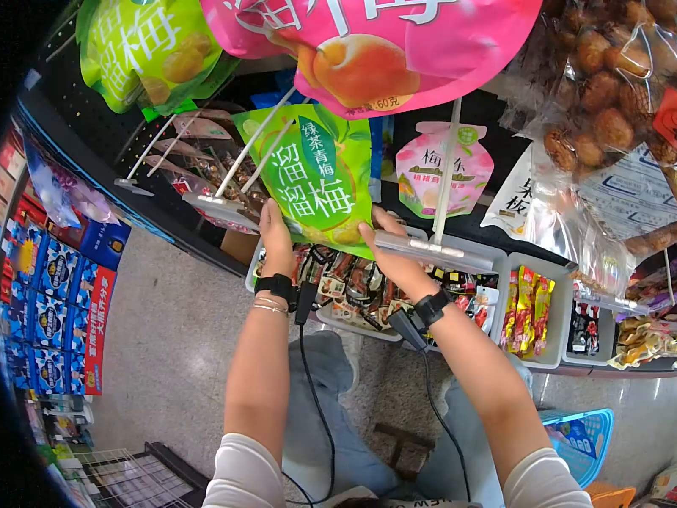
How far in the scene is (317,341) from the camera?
21.59 inches

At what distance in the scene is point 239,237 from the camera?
679 millimetres

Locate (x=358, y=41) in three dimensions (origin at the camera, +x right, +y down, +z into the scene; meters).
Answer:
(0.003, -0.073, 0.068)

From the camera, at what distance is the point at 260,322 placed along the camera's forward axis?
341mm

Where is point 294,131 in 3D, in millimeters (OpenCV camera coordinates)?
(-61, -155, 306)

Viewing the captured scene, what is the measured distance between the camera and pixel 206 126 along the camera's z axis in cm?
34.7

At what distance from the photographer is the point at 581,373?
1.761ft

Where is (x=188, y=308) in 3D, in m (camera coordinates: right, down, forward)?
(-0.648, 0.226, 0.968)

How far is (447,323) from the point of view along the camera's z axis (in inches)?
12.30

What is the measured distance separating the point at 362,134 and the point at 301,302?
0.266 metres

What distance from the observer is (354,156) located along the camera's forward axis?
0.298m

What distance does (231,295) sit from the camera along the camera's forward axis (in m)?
0.972

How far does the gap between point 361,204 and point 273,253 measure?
0.523ft

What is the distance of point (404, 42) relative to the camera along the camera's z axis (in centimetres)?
6.6

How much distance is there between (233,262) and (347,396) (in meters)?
0.551
